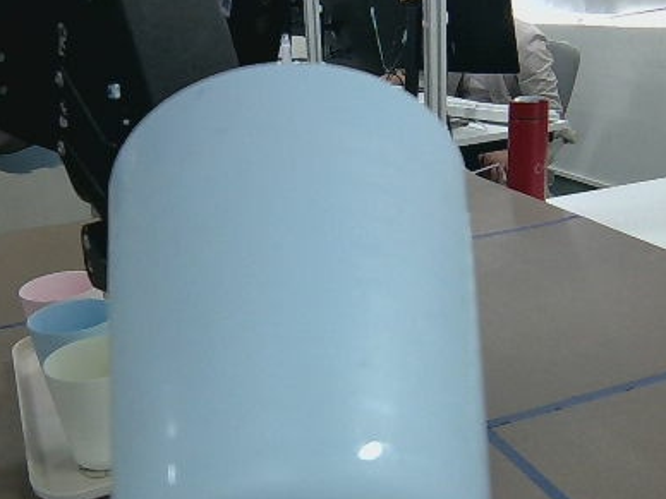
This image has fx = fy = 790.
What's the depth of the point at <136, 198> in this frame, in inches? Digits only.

6.5

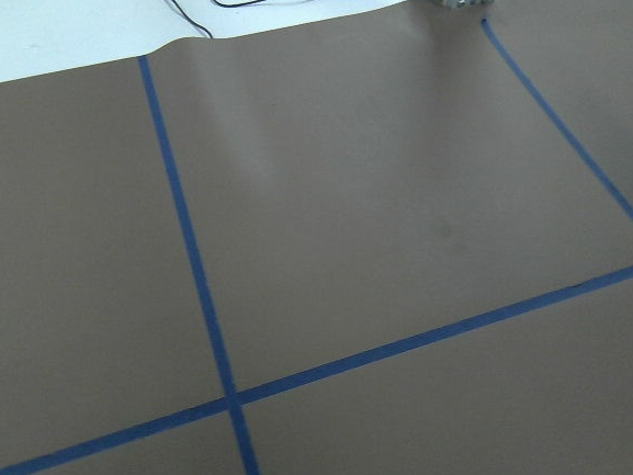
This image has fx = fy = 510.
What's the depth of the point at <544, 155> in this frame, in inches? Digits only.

20.3

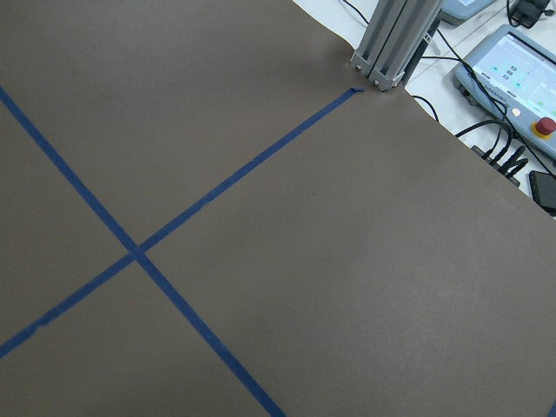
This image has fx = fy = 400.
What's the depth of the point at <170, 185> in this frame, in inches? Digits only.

17.0

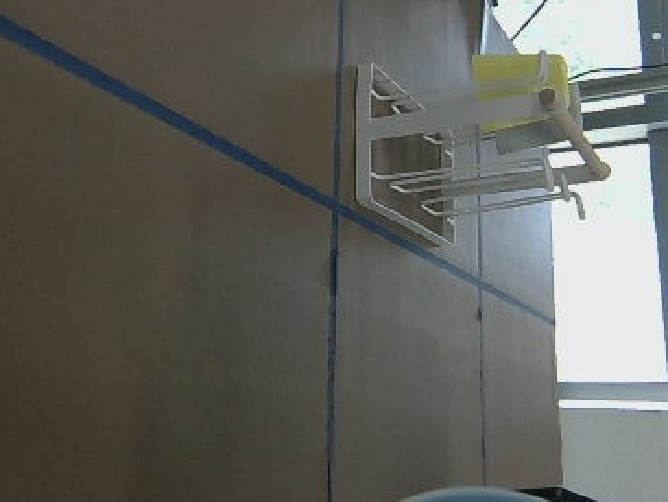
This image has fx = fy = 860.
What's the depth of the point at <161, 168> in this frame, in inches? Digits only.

20.1

